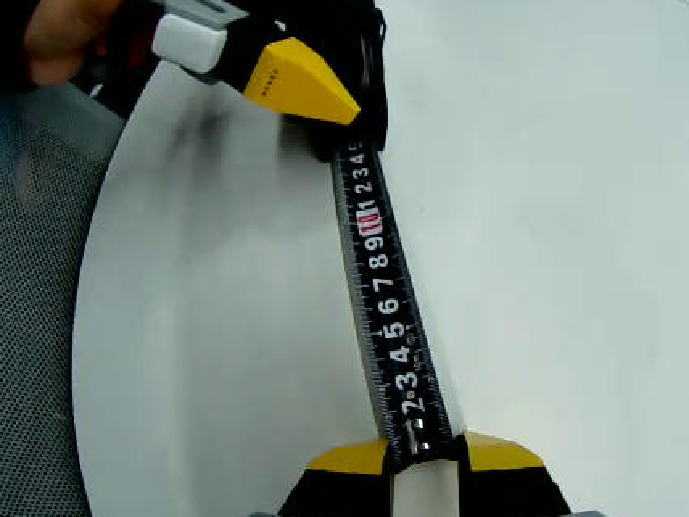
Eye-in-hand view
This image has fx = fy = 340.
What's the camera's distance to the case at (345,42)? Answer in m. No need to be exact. 0.13 m.
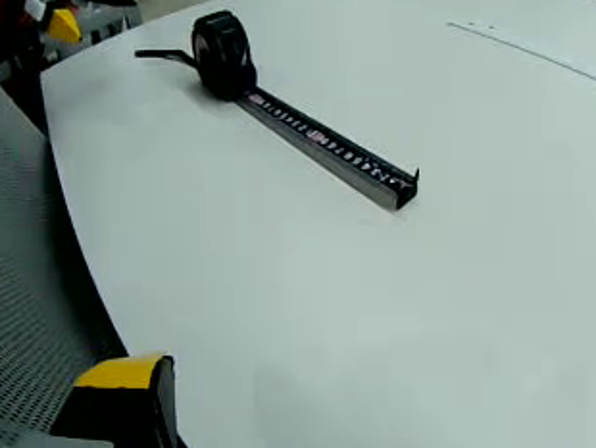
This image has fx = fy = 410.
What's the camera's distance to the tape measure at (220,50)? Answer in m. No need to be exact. 0.40 m.
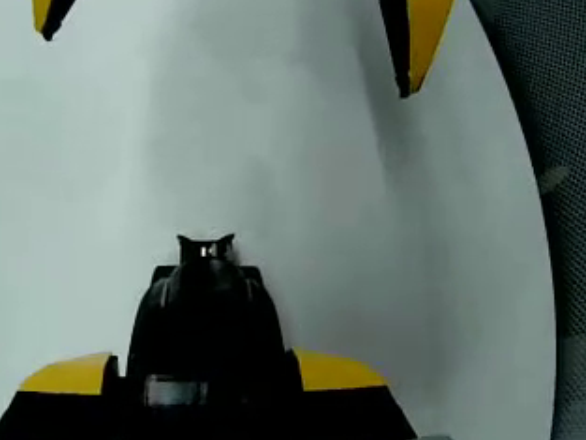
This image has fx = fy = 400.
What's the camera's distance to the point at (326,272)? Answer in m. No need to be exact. 0.19 m.
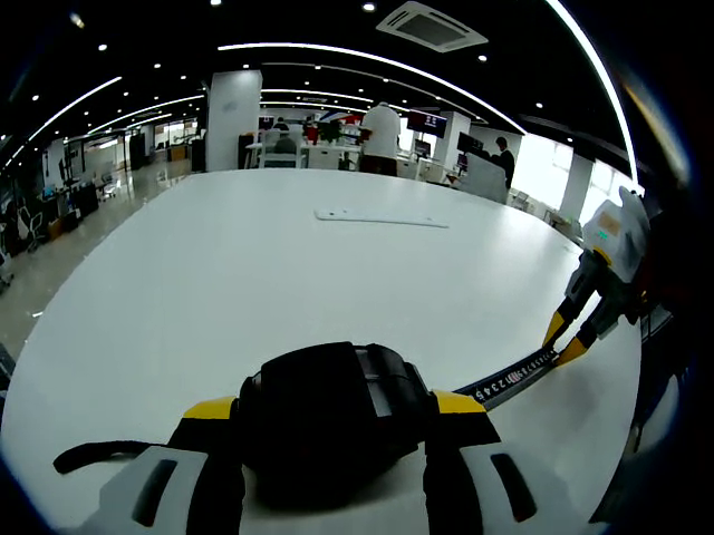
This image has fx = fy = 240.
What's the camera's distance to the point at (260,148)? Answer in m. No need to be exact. 3.20 m.
